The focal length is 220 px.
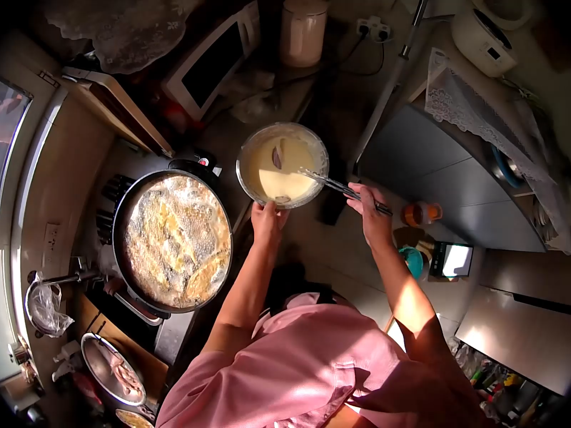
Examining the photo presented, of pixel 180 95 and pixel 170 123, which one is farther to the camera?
pixel 170 123

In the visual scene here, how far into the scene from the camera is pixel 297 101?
2.226 feet

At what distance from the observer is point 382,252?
0.376 meters

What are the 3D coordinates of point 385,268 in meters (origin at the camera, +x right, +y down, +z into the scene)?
(0.190, 0.104, 0.379)

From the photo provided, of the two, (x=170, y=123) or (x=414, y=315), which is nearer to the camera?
(x=414, y=315)

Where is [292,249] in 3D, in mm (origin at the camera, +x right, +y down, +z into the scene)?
(51, 247, 1494)

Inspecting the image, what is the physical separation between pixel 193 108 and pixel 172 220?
1.095ft

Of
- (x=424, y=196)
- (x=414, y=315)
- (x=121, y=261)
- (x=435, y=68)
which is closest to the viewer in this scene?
(x=414, y=315)

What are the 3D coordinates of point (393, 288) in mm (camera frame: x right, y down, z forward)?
(209, 144, 371)

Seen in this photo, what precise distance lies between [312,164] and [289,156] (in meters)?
0.067

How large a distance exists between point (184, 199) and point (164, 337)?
0.503m

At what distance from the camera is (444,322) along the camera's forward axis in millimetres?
1410

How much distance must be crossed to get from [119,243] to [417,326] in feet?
2.561

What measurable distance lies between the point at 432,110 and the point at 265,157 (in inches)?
23.51

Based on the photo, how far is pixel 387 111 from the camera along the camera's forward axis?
0.733 metres

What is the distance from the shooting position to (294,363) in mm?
236

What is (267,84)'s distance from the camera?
2.032ft

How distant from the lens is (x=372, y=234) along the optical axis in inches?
15.19

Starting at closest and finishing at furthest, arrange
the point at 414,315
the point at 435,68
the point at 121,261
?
the point at 414,315, the point at 435,68, the point at 121,261

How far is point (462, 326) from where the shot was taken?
1432 millimetres

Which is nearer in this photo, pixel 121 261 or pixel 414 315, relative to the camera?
pixel 414 315

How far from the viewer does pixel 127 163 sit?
63.5 centimetres

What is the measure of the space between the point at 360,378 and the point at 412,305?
20.6cm
